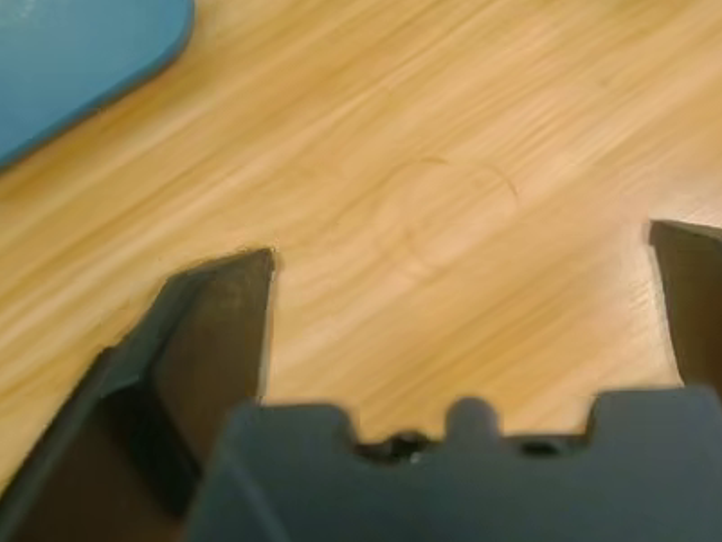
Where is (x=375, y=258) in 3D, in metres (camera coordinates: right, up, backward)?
(0.007, 0.006, -0.262)

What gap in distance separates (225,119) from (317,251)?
0.270 ft

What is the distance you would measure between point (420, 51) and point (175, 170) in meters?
0.136

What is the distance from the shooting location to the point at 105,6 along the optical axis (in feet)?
1.003

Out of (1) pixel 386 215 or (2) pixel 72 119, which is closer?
(1) pixel 386 215

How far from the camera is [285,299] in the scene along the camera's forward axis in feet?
0.884

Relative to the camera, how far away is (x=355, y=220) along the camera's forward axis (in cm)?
26.7

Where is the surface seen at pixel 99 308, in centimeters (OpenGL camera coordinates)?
(-12.5, -1.9, -28.8)

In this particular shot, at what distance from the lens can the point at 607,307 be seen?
236mm

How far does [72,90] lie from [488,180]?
216 millimetres

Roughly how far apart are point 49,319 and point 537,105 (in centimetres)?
26.2

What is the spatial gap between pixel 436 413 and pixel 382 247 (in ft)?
0.274

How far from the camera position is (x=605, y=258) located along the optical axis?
0.238m

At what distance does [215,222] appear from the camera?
281mm

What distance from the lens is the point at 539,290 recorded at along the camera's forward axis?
24.4 cm

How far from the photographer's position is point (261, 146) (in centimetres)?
28.1

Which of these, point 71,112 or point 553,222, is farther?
point 71,112

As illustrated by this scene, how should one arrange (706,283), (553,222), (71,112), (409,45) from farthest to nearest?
(71,112) → (409,45) → (553,222) → (706,283)

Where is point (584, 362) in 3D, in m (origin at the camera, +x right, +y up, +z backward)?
(0.103, -0.043, -0.235)

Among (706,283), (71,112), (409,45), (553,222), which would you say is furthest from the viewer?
(71,112)

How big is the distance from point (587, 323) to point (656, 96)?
11.6 centimetres

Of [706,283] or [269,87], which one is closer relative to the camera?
[706,283]

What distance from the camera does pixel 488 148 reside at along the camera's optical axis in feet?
0.843
